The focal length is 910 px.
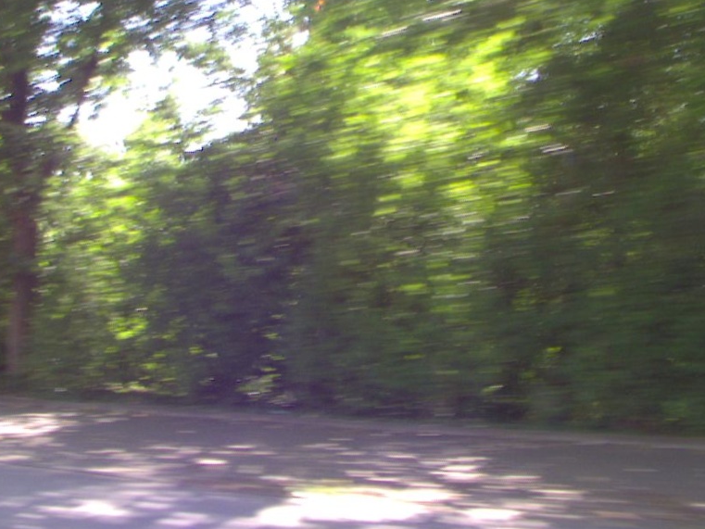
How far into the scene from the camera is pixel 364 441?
9812 mm

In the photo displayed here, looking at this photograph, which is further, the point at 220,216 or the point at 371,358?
the point at 220,216

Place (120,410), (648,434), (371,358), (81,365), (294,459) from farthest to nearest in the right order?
1. (81,365)
2. (120,410)
3. (371,358)
4. (648,434)
5. (294,459)

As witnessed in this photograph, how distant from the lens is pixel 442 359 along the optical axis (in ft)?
35.9

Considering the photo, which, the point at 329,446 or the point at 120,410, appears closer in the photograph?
the point at 329,446

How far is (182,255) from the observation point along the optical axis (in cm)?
1237

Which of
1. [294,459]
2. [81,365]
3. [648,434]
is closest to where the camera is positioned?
[294,459]

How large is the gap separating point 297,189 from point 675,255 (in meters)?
4.39

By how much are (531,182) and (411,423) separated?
9.76 ft

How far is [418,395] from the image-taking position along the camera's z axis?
11.0 metres

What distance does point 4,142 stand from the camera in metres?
12.5

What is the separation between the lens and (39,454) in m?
8.48

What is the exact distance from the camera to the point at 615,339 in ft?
32.3

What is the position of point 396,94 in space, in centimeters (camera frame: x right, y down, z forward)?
(55, -221, 1266)

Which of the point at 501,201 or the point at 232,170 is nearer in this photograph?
the point at 501,201

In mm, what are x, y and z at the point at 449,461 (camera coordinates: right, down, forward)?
(875, 1768, 8595)

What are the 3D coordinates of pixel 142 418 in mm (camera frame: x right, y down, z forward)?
(-2748, 1924, 11562)

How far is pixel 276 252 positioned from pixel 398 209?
2.31 m

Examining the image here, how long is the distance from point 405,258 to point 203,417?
3.25 meters

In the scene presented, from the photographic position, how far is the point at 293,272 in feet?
41.2

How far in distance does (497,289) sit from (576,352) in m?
1.59

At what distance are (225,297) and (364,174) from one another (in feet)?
8.13

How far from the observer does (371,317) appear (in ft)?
36.1
